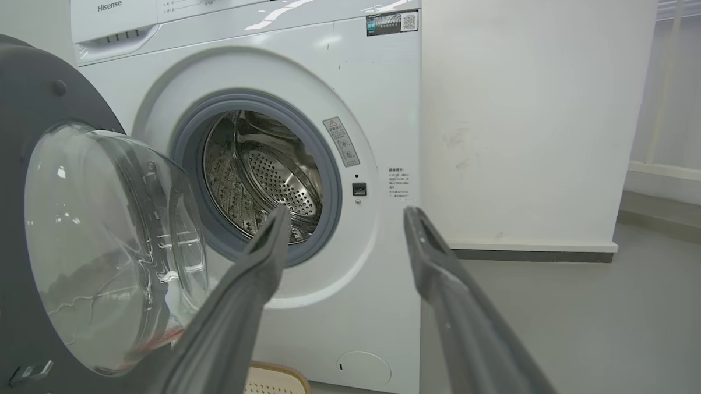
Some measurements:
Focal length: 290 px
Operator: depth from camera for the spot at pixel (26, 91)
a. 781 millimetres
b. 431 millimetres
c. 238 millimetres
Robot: c
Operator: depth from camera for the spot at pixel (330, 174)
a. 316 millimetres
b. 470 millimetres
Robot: b
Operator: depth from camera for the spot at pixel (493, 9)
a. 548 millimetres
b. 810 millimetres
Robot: b
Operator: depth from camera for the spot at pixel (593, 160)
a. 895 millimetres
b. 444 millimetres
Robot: a
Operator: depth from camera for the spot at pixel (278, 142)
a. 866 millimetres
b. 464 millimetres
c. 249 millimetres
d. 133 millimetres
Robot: a
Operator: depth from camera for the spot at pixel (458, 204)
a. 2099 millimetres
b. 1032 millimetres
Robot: b
